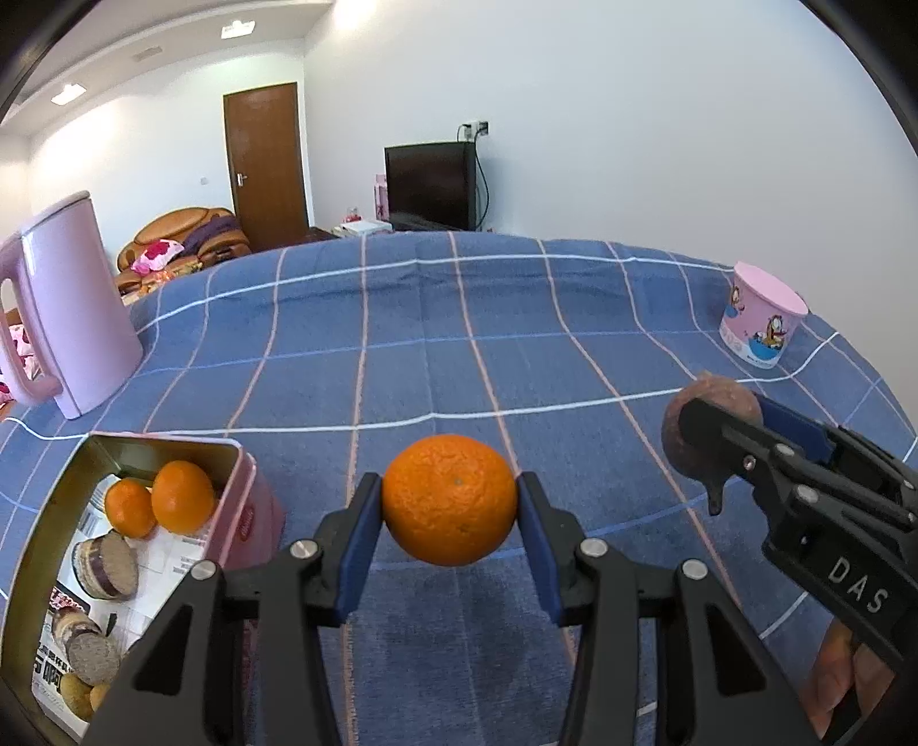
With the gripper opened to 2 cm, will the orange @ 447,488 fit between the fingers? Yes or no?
no
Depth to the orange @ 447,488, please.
10 cm
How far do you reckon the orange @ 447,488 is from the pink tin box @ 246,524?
9 cm
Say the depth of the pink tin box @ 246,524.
12 cm
